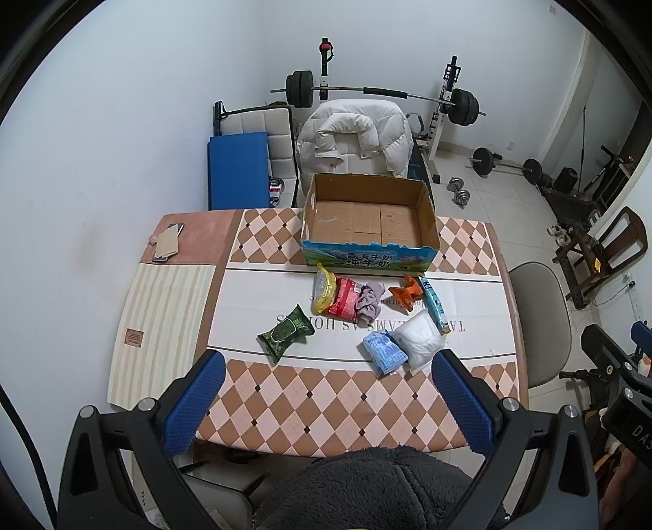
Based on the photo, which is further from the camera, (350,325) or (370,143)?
(370,143)

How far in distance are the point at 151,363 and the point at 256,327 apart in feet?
1.040

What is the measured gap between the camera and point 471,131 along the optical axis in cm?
185.9

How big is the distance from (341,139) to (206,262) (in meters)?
0.850

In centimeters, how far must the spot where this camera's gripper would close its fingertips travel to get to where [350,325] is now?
45.0

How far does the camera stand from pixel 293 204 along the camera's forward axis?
1.173 metres

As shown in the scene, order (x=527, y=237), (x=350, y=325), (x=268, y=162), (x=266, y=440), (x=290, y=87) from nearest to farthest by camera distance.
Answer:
(x=266, y=440), (x=350, y=325), (x=268, y=162), (x=290, y=87), (x=527, y=237)

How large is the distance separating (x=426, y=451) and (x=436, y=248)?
0.475 m

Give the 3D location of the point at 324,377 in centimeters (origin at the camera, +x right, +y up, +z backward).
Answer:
(-0.7, -21.7, -51.3)

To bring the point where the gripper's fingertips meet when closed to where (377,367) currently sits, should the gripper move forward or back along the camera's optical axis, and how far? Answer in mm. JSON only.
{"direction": "forward", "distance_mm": 383}

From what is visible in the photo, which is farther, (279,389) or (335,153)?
(335,153)

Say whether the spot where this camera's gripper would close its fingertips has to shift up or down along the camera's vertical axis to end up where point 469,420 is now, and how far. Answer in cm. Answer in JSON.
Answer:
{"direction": "down", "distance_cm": 2.1}

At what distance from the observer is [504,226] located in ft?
5.365

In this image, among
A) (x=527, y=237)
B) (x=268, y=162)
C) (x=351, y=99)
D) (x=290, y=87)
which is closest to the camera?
(x=351, y=99)

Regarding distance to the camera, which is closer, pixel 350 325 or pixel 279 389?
pixel 279 389

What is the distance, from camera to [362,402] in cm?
48.5

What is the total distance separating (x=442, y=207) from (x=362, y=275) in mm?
1423

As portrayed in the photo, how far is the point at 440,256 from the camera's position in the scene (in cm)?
66.2

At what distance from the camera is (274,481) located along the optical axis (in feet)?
2.805

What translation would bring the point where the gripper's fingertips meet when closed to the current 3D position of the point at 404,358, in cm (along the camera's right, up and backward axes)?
(16.4, -13.8, -36.9)

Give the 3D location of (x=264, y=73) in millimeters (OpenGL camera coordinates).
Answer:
(-488, 1561, -1406)

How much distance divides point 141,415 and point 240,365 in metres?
0.505

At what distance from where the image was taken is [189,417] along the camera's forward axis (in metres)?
0.077

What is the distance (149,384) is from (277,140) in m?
1.145

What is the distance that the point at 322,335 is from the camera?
0.560 m

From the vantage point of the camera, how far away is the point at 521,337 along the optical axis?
53.1cm

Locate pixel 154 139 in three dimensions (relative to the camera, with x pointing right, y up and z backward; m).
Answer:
(-0.595, 0.472, -0.604)
